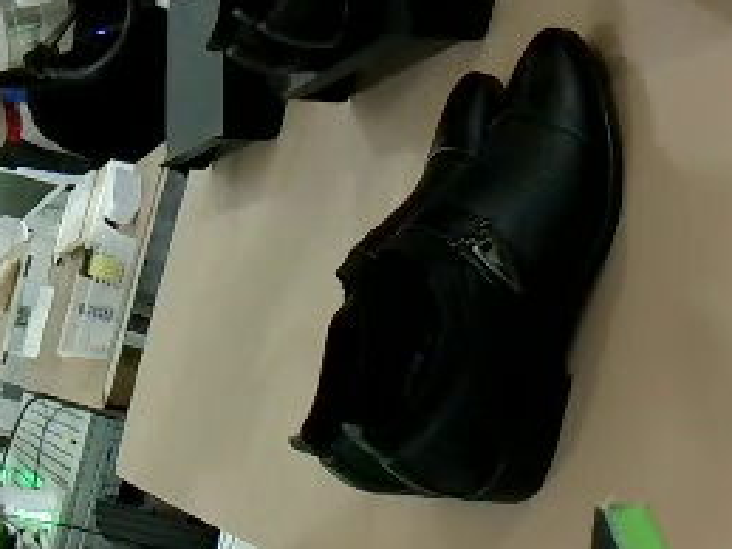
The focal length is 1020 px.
* **the spot at pixel (x=470, y=60) depth (from camera) (centimeters):** 73.3
* **farther from viewpoint the spot at pixel (x=719, y=205) vs the spot at pixel (x=137, y=437):** spot at pixel (x=137, y=437)
* **more distant: the spot at pixel (x=247, y=196) or the spot at pixel (x=278, y=496):** spot at pixel (x=247, y=196)
* **estimated depth of the spot at pixel (x=498, y=182) (centimeters):** 53.7
